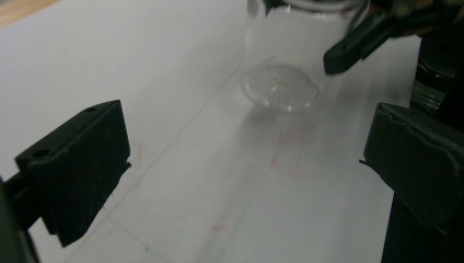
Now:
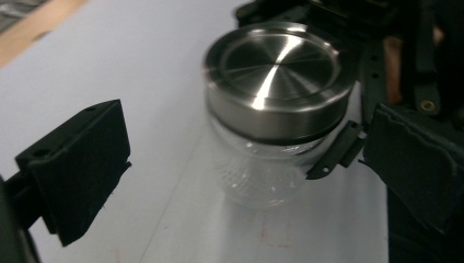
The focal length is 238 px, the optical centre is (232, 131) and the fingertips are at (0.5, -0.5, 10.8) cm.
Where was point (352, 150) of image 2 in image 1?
[370, 41]
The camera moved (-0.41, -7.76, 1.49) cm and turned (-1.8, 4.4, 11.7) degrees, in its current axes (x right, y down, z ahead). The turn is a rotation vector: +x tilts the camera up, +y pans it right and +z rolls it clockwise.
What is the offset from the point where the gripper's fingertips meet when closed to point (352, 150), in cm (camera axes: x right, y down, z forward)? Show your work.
Same point in image 1: (370, 41)
Lens distortion: small
With the camera's turn undone = (370, 41) rotated by (1.8, -4.4, -11.7) degrees = (327, 12)
Disparity in y = 12 - 150 = -138 px
Pixels from centre = 12 - 131 = -119 px
Depth = (focal length * move down - pixels from centre * move ahead) / disparity = (238 * (-7.76) - (-119) * 1.49) / (-138) = (-1846.88 - (-177.31)) / (-138) = -1669.57 / (-138) = 12.1 cm
Right of the camera = (x - centre x) * depth / focal length = (352 - 232) * 12.1 / 238 = 6.1 cm
Down from the camera = (y - centre y) * depth / focal length = (150 - 131) * 12.1 / 238 = 1.0 cm
Offset = (right, down, depth) - fingertips = (6.1, 1.0, 12.1) - (0.5, -0.5, 10.8) = (5.6, 1.5, 1.3) cm
Would closing now pinch that exact spot? no
